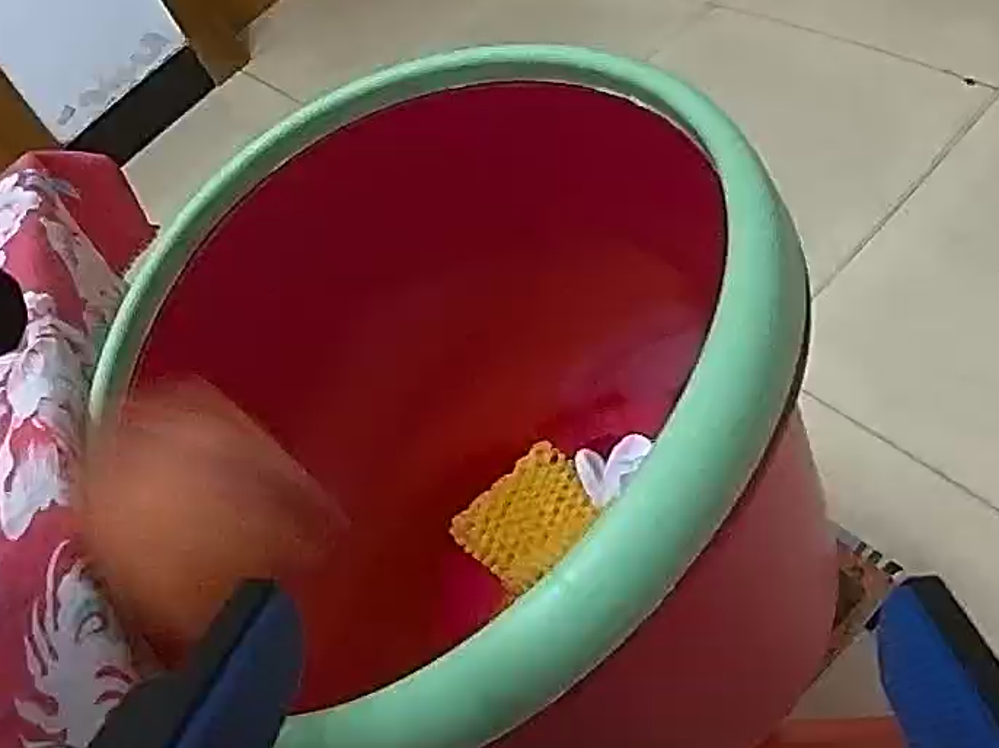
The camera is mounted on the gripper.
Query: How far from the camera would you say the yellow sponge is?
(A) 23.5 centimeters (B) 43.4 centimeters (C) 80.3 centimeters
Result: B
